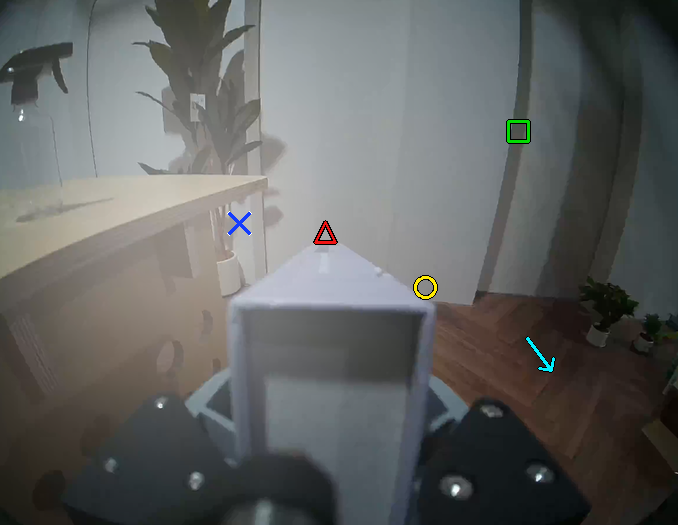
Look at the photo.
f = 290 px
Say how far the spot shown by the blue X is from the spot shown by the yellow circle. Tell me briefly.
I'd say 1.12 metres.
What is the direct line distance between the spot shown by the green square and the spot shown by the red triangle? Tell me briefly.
Roughly 1.21 metres.
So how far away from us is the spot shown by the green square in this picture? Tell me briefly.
Estimated at 1.43 metres.
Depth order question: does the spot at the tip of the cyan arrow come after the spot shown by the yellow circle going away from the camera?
No.
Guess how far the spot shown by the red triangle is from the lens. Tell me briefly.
Its depth is about 1.77 metres.
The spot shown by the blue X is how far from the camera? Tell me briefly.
That's 1.60 metres.
